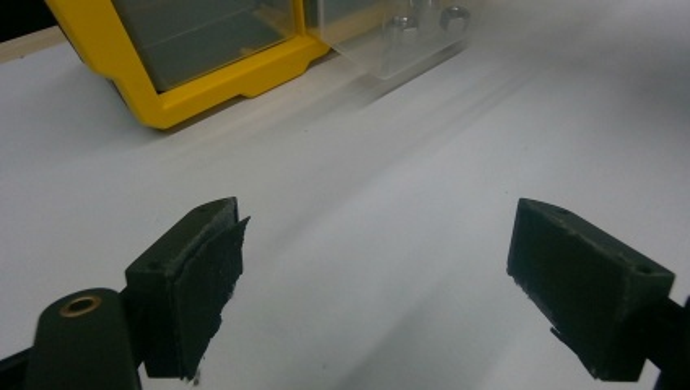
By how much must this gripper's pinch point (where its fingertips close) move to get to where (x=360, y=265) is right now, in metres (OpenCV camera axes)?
(-0.001, 0.030, 0.076)

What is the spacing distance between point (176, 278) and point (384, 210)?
6.09 inches

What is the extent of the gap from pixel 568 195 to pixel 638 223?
3.9cm

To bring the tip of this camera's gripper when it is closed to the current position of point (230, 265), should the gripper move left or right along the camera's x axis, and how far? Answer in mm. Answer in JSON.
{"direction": "left", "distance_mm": 39}

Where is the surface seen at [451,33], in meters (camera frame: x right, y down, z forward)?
(0.087, -0.133, 0.289)

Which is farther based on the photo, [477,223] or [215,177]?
[215,177]

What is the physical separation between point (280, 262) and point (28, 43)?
341 mm

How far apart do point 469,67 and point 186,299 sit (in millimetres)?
297

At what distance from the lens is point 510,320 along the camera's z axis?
0.560ft

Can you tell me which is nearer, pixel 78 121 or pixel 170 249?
pixel 170 249

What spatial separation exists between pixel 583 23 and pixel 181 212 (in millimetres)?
400

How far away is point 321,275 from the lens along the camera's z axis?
18.7cm

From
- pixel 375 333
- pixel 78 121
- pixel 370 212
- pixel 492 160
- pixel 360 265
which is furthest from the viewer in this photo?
pixel 78 121

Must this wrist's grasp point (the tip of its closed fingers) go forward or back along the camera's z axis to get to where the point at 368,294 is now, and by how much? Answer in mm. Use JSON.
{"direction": "forward", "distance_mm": 66}

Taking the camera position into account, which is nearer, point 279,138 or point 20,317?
point 20,317

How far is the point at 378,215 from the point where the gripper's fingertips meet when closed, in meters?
0.096

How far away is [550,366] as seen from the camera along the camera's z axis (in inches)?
6.22

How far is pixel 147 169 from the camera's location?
0.762 feet

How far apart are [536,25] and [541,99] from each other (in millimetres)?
120

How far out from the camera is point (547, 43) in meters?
0.323

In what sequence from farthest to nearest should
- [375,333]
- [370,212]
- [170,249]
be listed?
[370,212] > [375,333] > [170,249]

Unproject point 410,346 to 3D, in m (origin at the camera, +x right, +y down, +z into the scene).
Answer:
(0.031, 0.071, 0.164)

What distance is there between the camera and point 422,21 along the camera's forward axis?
0.847 ft

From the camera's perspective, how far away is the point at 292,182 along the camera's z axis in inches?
8.86

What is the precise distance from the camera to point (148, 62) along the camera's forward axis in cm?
22.2

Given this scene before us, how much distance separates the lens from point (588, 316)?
73 mm

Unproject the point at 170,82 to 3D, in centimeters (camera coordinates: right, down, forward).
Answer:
(-11.8, -7.7, 23.7)
